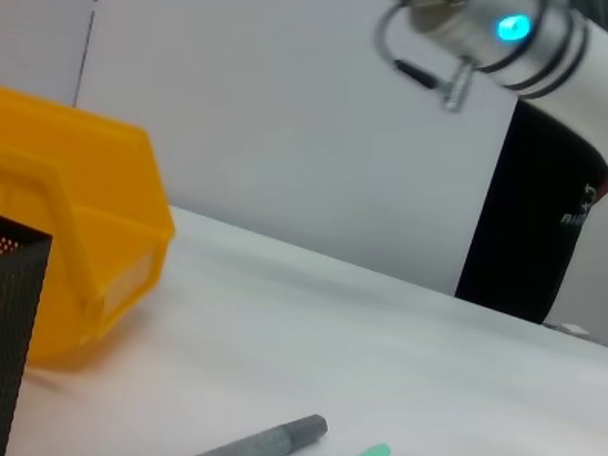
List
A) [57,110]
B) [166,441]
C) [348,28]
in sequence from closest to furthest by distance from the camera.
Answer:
[166,441]
[57,110]
[348,28]

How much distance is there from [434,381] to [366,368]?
47 mm

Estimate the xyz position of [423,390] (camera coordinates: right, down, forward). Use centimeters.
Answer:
(7.7, 10.6, 62.4)

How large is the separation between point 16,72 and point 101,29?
0.413 feet

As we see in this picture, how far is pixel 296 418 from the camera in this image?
538 millimetres

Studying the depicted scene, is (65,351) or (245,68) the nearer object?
(65,351)

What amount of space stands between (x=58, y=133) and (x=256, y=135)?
0.308 meters

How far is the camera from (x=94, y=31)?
34.23 inches

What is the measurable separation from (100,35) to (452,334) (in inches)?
16.77

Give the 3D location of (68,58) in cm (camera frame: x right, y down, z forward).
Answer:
(-22.0, -15.8, 85.5)

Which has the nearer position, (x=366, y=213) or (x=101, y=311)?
(x=101, y=311)

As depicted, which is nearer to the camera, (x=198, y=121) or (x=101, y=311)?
(x=101, y=311)

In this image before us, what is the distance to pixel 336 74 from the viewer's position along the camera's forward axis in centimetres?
85.2

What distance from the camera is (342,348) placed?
65.8cm

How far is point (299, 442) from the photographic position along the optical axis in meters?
0.497

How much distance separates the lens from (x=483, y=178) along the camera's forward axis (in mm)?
862

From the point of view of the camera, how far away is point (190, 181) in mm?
895

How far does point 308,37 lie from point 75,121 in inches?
12.54

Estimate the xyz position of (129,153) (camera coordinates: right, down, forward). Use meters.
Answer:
(-0.111, -0.047, 0.588)

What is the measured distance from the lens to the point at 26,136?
59.3cm

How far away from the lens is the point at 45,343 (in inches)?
19.44

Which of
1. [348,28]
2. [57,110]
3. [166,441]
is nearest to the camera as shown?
[166,441]

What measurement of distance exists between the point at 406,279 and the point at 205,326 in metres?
0.306
